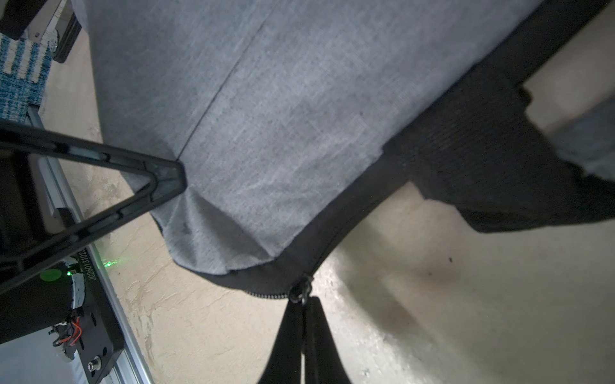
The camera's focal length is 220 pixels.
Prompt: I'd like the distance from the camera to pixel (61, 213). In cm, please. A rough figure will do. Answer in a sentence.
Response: Looking through the camera, pixel (61, 213) is about 28 cm away.

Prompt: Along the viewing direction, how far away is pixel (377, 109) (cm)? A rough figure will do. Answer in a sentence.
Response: Pixel (377, 109) sits 8 cm from the camera.

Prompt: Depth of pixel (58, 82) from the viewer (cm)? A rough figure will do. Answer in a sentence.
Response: Relative to the camera, pixel (58, 82) sits at a depth of 32 cm.

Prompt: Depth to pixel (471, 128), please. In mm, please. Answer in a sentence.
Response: The range from the camera to pixel (471, 128) is 69 mm.

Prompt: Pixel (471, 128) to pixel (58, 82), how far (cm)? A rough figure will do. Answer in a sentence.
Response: The vector from pixel (471, 128) to pixel (58, 82) has a length of 50 cm.

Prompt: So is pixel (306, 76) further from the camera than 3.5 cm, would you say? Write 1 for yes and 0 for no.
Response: 1

